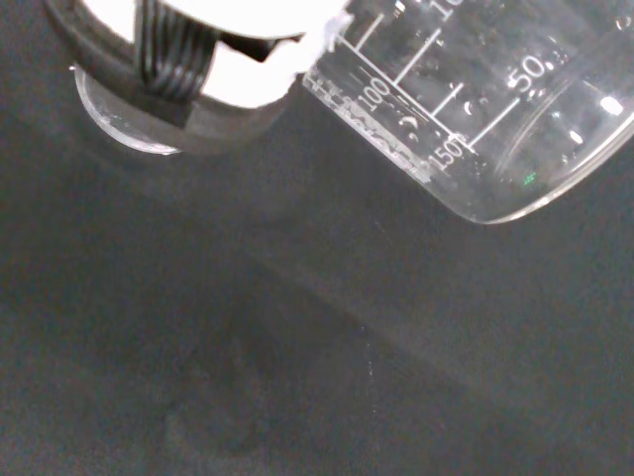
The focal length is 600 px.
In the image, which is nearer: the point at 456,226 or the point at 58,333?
the point at 58,333

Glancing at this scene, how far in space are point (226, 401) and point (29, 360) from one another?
0.074 metres

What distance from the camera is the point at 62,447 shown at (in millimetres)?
219

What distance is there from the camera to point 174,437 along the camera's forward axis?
234mm

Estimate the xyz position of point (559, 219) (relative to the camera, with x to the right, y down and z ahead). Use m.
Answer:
(0.130, -0.011, 0.332)

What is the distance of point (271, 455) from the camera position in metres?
0.247

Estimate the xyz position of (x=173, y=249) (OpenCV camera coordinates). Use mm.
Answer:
(-60, 4, 248)

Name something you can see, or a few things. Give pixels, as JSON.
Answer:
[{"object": "held beaker", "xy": [494, 110]}]

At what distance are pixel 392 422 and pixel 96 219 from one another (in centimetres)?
15.3

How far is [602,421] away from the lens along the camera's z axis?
317 millimetres

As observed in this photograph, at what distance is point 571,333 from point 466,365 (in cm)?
6.9

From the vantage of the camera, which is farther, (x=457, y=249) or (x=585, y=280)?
(x=585, y=280)

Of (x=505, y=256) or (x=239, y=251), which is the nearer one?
(x=239, y=251)

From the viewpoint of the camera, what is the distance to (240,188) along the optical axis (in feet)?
0.869

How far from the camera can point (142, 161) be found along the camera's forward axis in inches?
9.86

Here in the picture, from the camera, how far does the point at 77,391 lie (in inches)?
8.83

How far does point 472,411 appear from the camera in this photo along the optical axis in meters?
0.287

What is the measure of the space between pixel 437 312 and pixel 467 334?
0.063ft
